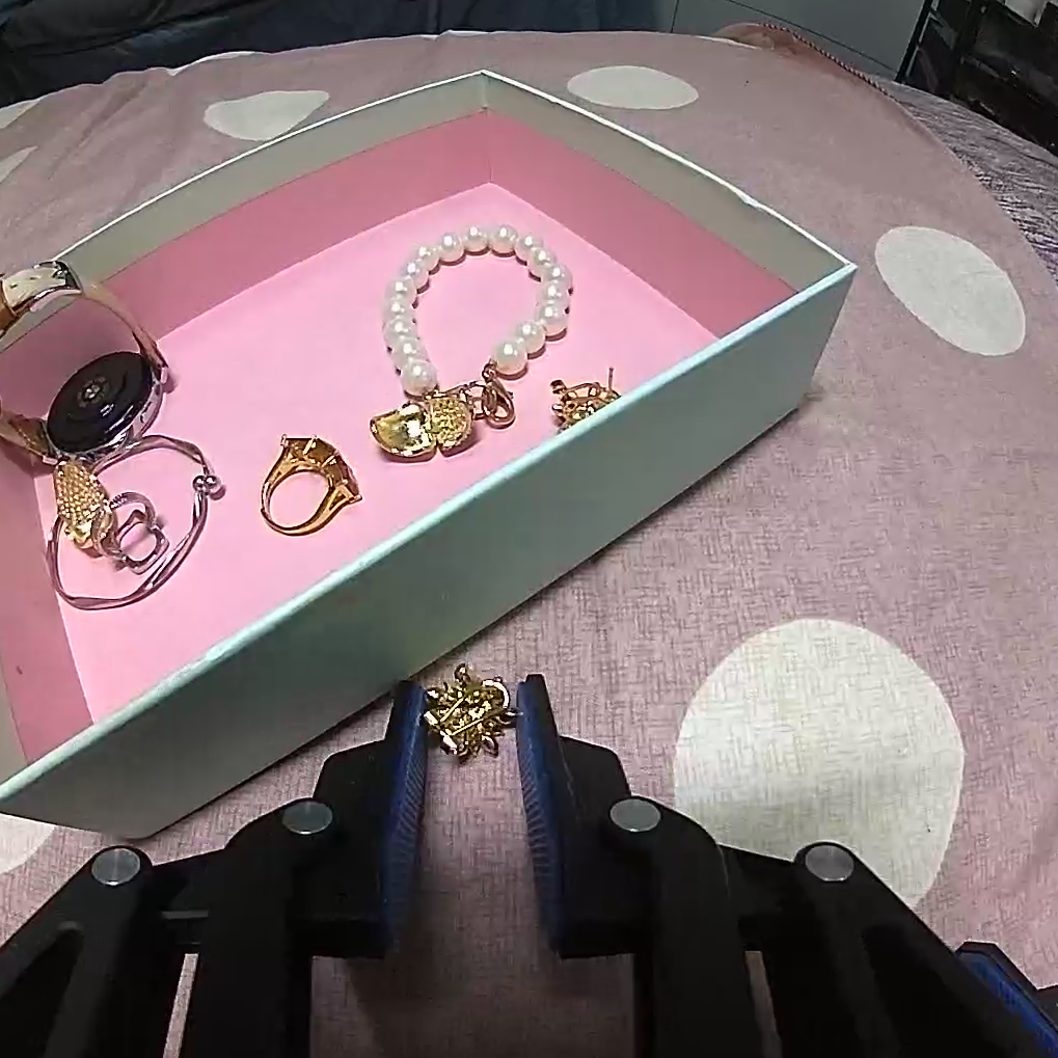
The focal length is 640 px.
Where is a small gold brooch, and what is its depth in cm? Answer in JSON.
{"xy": [468, 712], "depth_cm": 12.2}
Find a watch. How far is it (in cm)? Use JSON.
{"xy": [79, 375], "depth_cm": 17.3}
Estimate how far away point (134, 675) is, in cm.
13.3
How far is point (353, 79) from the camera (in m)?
0.295
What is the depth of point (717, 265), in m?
0.150
